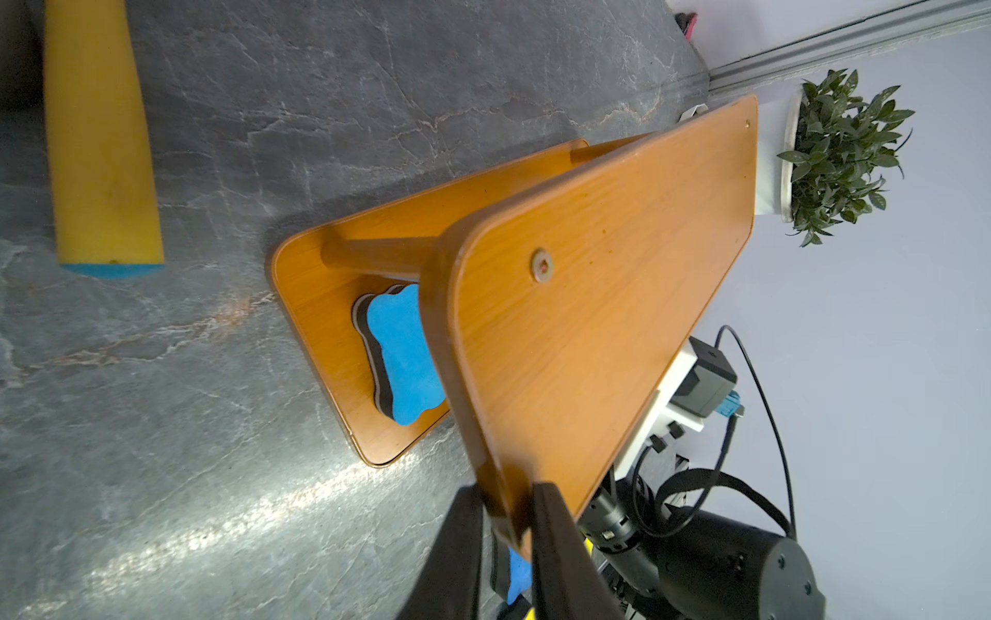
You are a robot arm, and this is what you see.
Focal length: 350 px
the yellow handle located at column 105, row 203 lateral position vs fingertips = Left by 129mm.
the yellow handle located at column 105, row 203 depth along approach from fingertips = 53mm.
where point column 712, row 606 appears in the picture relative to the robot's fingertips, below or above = Below.
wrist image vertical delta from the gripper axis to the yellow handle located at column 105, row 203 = Up by 65mm.
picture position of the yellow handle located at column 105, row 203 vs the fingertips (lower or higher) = Higher.
